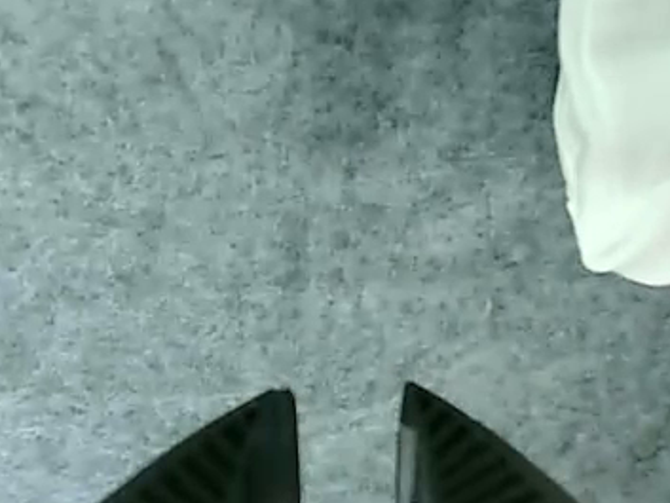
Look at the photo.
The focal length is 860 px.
From where the picture was taken, the surface at (x=67, y=145) is about one hundred fifty-four millimetres away.
The range from the camera to the surface at (x=205, y=259) is one hundred sixty-seven millimetres.
Checking the surface at (x=327, y=122) against the surface at (x=475, y=435), the farther from the camera turns out to be the surface at (x=327, y=122).
The surface at (x=519, y=369) is at a depth of one hundred eighty-four millimetres.
